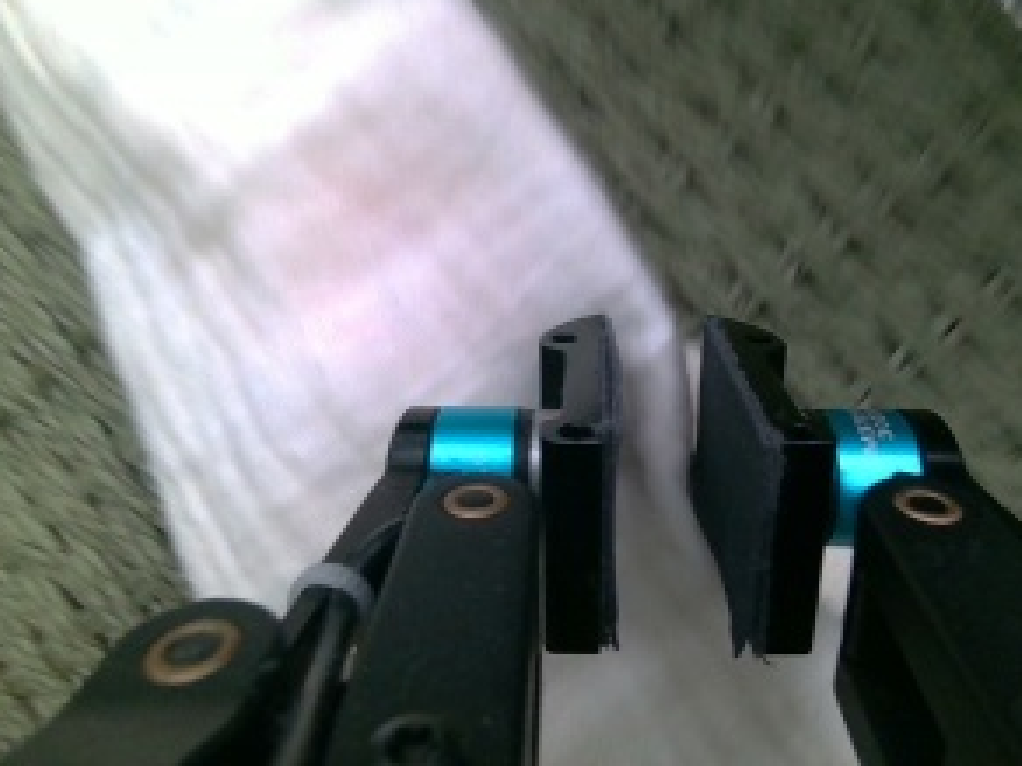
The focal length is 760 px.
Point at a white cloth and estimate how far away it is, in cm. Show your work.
Location: (327, 197)
Edges: (154, 473), (610, 214)
Size in the image = sqrt((610 - 154)^2 + (473 - 214)^2) = 524 px
True size: about 9.5 cm
Distance = focal length * true size / size in the image = 760 * 9.5 / 524 = 13.8 cm
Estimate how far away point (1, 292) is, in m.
0.139
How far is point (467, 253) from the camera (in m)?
0.134
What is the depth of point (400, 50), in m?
0.134
